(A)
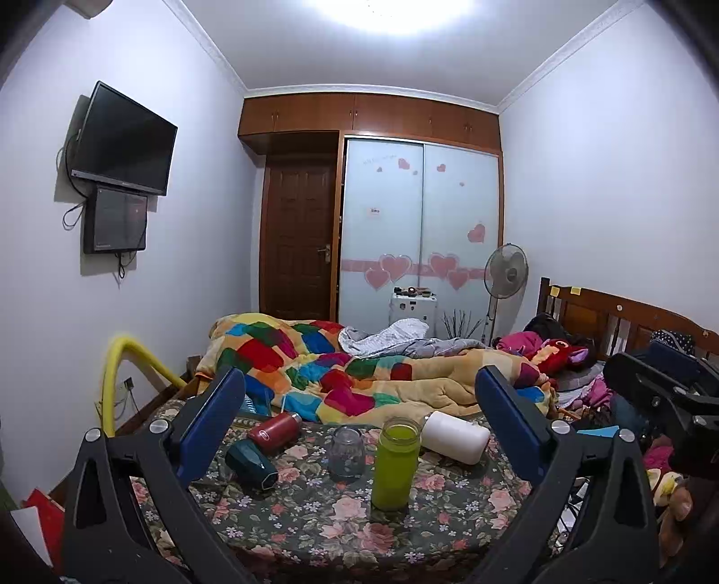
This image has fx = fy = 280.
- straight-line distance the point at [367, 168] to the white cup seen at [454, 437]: 7.6 feet
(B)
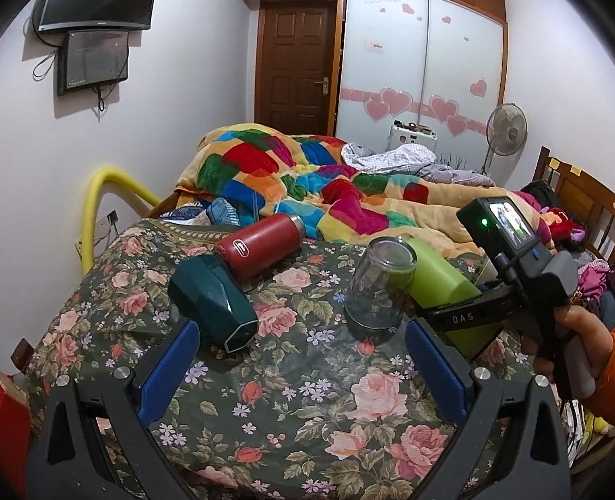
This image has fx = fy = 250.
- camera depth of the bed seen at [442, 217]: 2.1 feet
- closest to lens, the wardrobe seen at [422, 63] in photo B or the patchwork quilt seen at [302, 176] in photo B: The patchwork quilt
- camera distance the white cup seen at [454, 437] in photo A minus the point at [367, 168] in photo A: -6.1 feet
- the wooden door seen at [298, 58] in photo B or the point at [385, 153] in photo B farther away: The wooden door seen at [298, 58] in photo B
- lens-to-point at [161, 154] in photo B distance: 4.4 feet
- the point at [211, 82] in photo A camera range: 4.8 feet
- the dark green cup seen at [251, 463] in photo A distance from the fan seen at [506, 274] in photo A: 6.6 feet
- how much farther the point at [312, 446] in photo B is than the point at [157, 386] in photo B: 0.3 feet
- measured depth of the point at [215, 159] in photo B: 2.3 feet
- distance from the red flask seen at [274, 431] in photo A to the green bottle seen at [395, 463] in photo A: 0.9 feet
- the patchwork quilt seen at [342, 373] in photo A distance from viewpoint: 3.2 feet
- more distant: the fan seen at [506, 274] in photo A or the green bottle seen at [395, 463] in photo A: The fan
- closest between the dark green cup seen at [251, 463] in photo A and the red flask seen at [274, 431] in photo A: The dark green cup
